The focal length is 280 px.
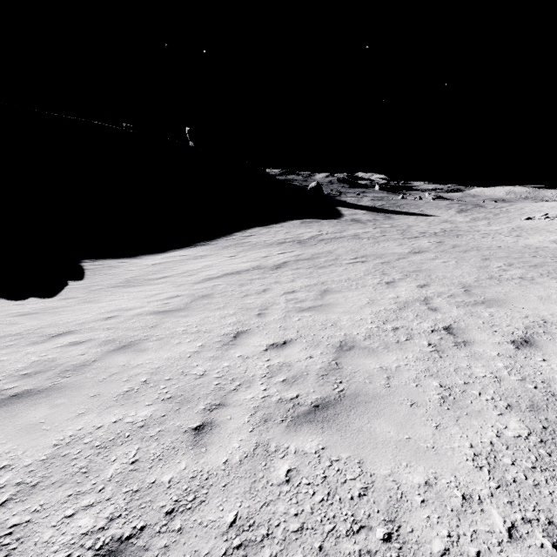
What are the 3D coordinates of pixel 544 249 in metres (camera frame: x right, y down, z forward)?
(13.33, -1.46, 13.96)

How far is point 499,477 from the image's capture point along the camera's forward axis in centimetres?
236

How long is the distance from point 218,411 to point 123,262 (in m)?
17.6

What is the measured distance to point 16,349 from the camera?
5.52 meters

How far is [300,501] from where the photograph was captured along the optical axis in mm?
2244

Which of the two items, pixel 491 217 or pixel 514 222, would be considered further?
pixel 491 217

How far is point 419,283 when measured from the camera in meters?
9.08

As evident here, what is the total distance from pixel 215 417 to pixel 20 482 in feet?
5.83

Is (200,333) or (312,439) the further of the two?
(200,333)

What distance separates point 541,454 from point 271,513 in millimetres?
2516

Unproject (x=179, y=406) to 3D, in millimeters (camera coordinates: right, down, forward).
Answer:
(-1250, 1624, 3523)

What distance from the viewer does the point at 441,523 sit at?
2.03 meters

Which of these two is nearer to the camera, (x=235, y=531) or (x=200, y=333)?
(x=235, y=531)

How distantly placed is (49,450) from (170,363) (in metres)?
1.92

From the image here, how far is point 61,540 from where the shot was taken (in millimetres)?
2008

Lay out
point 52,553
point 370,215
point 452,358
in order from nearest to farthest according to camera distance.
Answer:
point 52,553 → point 452,358 → point 370,215

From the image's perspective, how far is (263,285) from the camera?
10586mm

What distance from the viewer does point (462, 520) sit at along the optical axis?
6.70ft

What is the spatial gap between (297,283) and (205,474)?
8264 millimetres

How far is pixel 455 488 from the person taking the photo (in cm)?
229

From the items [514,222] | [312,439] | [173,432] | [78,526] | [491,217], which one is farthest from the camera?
[491,217]

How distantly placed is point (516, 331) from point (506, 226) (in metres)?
29.6

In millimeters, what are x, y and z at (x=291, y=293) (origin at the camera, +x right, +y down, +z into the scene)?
(412, 497, 9086)
